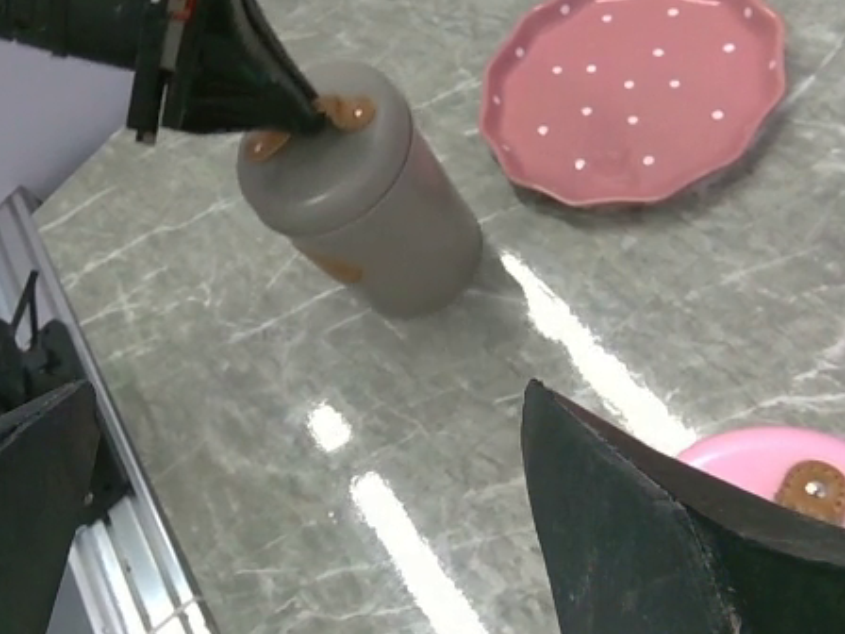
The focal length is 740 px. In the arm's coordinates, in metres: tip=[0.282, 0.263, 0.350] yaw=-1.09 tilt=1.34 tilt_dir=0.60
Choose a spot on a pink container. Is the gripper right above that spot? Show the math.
Pink container: at (751, 459)
Going straight down, the gripper lands at: (594, 565)
Error right in the picture ~ 0.083 m
Error up in the picture ~ 0.017 m
Picture right, in the arm's axes = (cos(yaw), sin(yaw)) = (cos(-1.09), sin(-1.09)) = (0.462, -0.887)
Picture up, in the arm's axes = (-sin(yaw), cos(yaw)) = (0.887, 0.462)
Move = error right * picture right + error up * picture up = 0.083 * (0.462, -0.887) + 0.017 * (0.887, 0.462) = (0.053, -0.066) m
New position = tip + move = (0.282, 0.263) + (0.053, -0.066) = (0.335, 0.197) m
Distance to move = sqrt(0.053**2 + (-0.066)**2) = 0.085 m
Lined up (within 0.02 m)? 0.085 >= 0.02, so no
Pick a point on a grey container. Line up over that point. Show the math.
Grey container: at (364, 200)
Going straight down, the gripper lands at: (594, 565)
Error right in the picture ~ -0.071 m
Error up in the picture ~ 0.176 m
Picture right, in the arm's axes = (cos(yaw), sin(yaw)) = (cos(-1.09), sin(-1.09)) = (0.462, -0.887)
Picture up, in the arm's axes = (-sin(yaw), cos(yaw)) = (0.887, 0.462)
Move = error right * picture right + error up * picture up = -0.071 * (0.462, -0.887) + 0.176 * (0.887, 0.462) = (0.123, 0.144) m
New position = tip + move = (0.282, 0.263) + (0.123, 0.144) = (0.405, 0.407) m
Distance to move = sqrt(0.123**2 + 0.144**2) = 0.189 m
Lined up before moving (within 0.02 m)? 0.189 >= 0.02, so no
